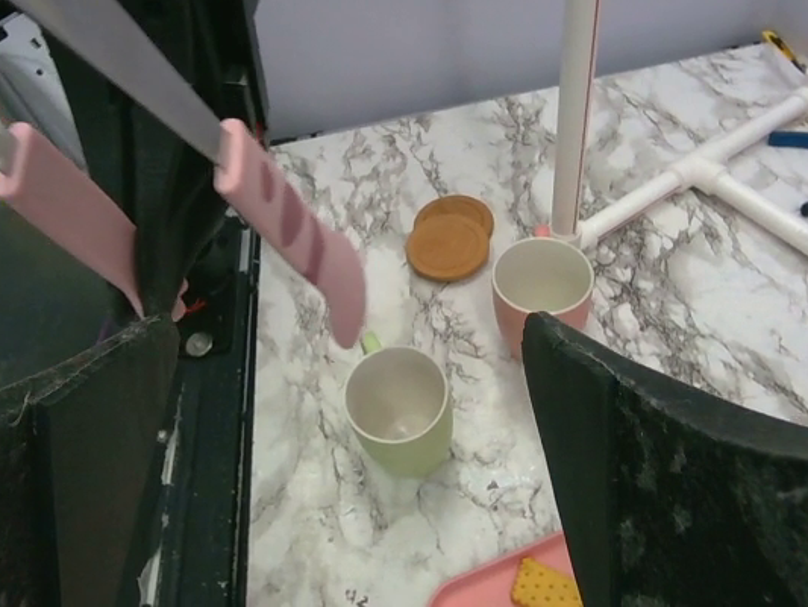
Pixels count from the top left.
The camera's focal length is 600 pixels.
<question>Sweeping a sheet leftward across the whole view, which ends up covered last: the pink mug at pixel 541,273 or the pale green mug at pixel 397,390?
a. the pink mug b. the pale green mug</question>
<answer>b</answer>
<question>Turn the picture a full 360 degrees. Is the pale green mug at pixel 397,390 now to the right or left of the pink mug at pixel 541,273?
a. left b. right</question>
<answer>a</answer>
